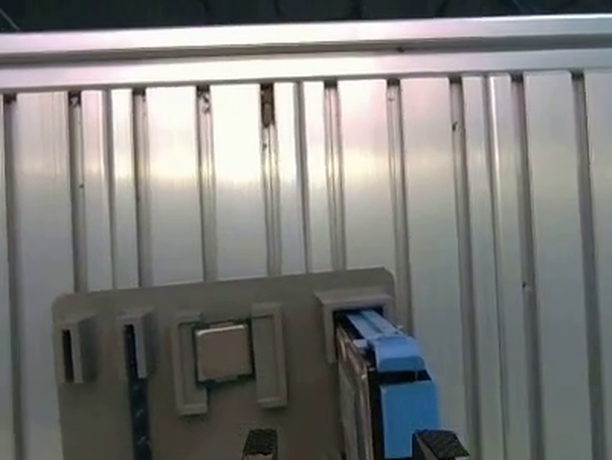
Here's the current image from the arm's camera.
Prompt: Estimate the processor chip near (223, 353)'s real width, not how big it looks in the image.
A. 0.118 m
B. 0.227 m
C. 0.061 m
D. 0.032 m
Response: D

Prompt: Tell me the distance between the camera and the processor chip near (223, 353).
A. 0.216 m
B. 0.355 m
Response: B

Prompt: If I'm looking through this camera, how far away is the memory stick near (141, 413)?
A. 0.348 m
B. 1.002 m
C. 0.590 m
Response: A

